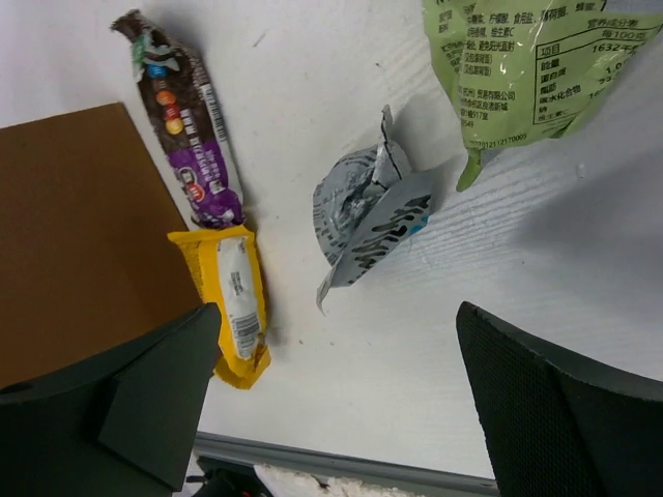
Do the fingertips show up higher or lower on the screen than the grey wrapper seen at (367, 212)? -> The fingertips are lower in the photo.
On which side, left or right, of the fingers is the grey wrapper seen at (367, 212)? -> That's right.
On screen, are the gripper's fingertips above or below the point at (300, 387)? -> In the picture, the gripper's fingertips are above the point at (300, 387).
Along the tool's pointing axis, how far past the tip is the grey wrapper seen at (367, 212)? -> About 3.5 cm along the axis.
